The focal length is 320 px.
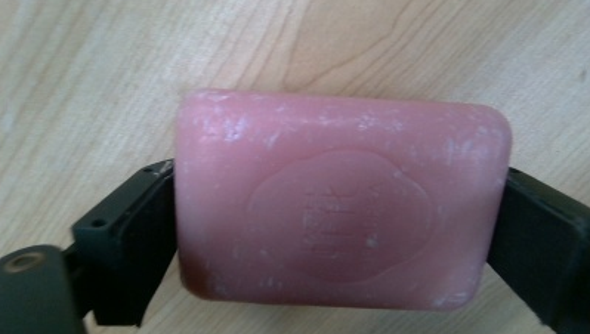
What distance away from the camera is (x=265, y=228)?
71 mm

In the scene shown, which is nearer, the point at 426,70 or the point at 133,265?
the point at 133,265

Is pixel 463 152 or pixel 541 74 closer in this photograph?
pixel 463 152

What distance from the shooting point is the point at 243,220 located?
71 millimetres

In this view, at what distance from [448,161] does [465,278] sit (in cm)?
2.9

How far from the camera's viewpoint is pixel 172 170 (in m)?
0.082

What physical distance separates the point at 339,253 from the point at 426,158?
2.8 centimetres

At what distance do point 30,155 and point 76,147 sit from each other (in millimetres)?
15

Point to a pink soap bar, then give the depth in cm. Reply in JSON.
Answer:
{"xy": [337, 207], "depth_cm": 7.0}

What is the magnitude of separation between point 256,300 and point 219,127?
0.137 ft

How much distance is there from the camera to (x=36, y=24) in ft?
0.292

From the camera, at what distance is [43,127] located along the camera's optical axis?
9.5 cm

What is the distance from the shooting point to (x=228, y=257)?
0.073m

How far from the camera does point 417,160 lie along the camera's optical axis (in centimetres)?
6.8

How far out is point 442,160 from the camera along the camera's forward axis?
0.068m

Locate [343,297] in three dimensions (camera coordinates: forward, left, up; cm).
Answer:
(7.5, -1.1, -3.1)

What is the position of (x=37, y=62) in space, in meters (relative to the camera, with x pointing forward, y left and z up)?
(0.091, 0.074, 0.030)
